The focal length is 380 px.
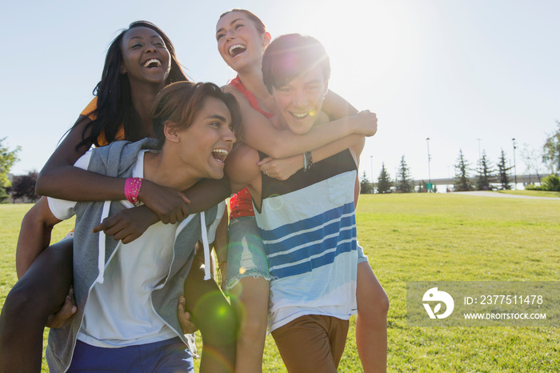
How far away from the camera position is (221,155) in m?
2.43

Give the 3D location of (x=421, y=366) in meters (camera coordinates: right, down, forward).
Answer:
(1.56, 1.99, 4.20)

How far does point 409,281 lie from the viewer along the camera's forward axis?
7531 millimetres

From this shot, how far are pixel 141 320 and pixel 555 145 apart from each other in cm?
7175

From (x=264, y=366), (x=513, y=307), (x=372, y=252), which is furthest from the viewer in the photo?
(x=372, y=252)

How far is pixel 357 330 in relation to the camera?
2.69 meters

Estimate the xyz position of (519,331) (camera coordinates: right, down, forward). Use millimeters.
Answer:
(3281, 1988, 5211)

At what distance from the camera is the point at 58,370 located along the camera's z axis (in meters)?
2.22

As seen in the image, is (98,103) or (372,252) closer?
(98,103)

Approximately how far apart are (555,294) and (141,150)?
7.56 metres

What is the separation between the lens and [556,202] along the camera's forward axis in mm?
29469

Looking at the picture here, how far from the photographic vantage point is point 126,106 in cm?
309

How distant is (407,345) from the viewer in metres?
4.72

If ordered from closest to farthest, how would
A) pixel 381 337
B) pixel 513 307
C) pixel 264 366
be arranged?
1. pixel 381 337
2. pixel 264 366
3. pixel 513 307

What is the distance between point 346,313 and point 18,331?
1774 mm

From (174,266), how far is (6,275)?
8154 millimetres

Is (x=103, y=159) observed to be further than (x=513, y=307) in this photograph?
No

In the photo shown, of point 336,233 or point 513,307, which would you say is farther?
point 513,307

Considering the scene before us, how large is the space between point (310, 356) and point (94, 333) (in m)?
1.29

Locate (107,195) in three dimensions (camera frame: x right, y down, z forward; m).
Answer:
(-0.99, 0.05, 2.19)

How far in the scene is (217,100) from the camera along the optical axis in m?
2.45

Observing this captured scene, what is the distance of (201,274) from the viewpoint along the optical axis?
108 inches

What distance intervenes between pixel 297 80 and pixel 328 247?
3.57ft
